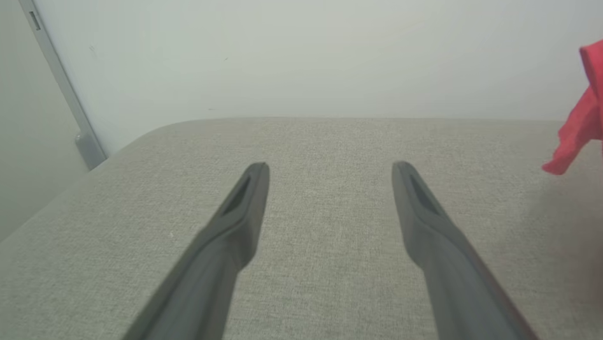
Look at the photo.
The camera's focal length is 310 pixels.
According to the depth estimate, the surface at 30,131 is 702 millimeters from the camera.
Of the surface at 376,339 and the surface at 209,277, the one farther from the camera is the surface at 376,339.
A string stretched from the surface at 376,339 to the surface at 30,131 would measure 824 millimeters.
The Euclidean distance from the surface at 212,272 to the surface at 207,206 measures 249 millimeters.
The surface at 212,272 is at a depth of 72 millimeters.
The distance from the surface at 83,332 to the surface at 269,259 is 131 millimeters.
